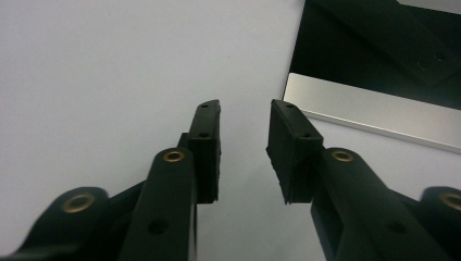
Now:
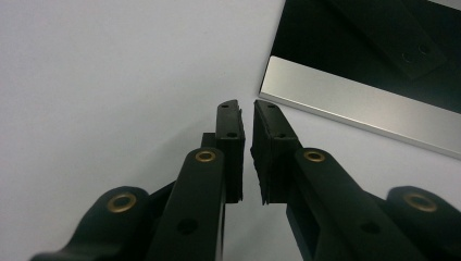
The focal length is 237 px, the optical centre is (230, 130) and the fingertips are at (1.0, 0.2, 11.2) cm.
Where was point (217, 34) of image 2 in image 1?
[240, 57]
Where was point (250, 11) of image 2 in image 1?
[268, 35]
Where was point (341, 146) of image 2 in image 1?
[363, 151]
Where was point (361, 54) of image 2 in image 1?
[376, 66]
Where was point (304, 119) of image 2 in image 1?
[325, 128]
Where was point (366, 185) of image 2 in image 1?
[396, 186]
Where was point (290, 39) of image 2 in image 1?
[307, 57]
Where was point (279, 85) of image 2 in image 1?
[299, 98]
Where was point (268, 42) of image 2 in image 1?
[286, 62]
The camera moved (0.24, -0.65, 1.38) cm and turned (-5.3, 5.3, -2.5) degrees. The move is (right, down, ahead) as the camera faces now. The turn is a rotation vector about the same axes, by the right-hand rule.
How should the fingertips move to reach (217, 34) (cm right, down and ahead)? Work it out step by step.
Match in image 1: (240, 57)
Lens distortion: small
With the camera's turn undone = (240, 57) rotated by (5.3, -5.3, 2.5) degrees = (222, 32)
Disparity in x = 222 − 217 = 5 px, too small to triangulate
Estimated depth ≈ 16.3 cm
Right of the camera = (x − centre x) × depth / focal length = (217 − 230) × 16.3 / 237 = -0.9 cm
Down from the camera = (y − centre y) × depth / focal length = (34 − 130) × 16.3 / 237 = -6.6 cm
Offset = (right, down, depth) − fingertips = (-0.9, -6.6, 16.3) − (1.0, 0.2, 11.2) = (-1.9, -6.8, 5.1) cm
Would the fingertips close on that exact spot? no
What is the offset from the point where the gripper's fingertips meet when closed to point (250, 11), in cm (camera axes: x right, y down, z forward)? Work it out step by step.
Match in image 1: (268, 35)
Lens distortion: small
With the camera's turn undone = (268, 35) rotated by (5.3, -5.3, 2.5) degrees = (252, 11)
Disparity in x = 252 − 250 = 2 px, too small to triangulate
Estimated depth ≈ 17.4 cm
Right of the camera = (x − centre x) × depth / focal length = (250 − 230) × 17.4 / 237 = 1.5 cm
Down from the camera = (y − centre y) × depth / focal length = (11 − 130) × 17.4 / 237 = -8.7 cm
Offset = (right, down, depth) − fingertips = (1.5, -8.7, 17.4) − (1.0, 0.2, 11.2) = (0.5, -8.9, 6.2) cm
Would the fingertips close on that exact spot? no
